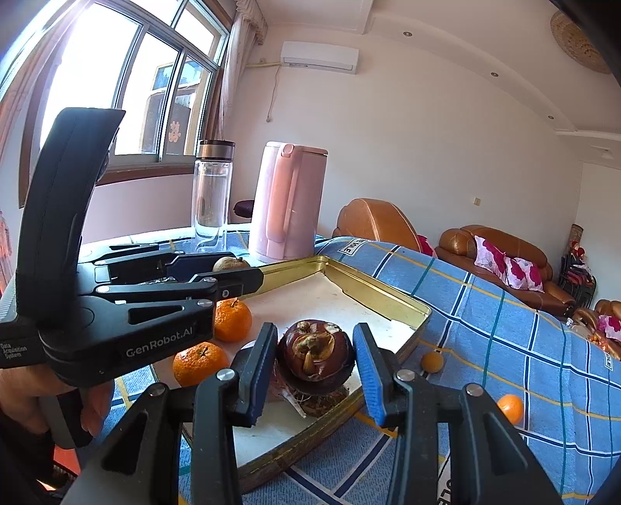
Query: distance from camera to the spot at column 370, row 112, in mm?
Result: It's roughly 2051 mm from the lens.
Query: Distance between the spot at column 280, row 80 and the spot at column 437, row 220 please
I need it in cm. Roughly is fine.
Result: Just about 233 cm.
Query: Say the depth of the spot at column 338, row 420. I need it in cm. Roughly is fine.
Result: The camera is 14 cm from the spot at column 338, row 420.
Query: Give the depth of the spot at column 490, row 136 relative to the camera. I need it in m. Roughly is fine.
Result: I'd estimate 1.96 m.
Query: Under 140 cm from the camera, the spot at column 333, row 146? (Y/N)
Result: N
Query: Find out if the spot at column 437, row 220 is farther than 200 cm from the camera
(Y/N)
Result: Y
